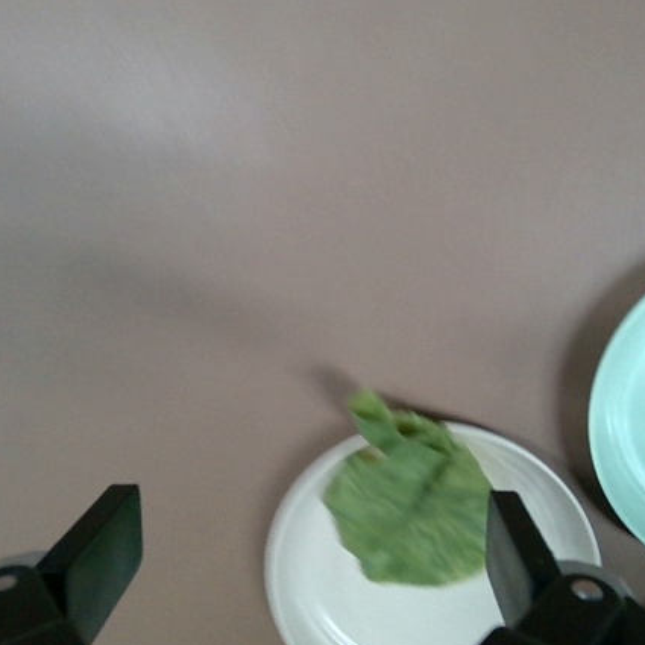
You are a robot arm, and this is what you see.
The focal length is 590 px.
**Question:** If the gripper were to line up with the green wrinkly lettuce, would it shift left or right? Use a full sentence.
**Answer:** To grasp the green wrinkly lettuce, the jaws have to slide right.

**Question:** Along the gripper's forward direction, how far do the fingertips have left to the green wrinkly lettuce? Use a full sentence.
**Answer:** The forward offset of the green wrinkly lettuce from the gripper's fingertips along the approach axis is 6.8 inches.

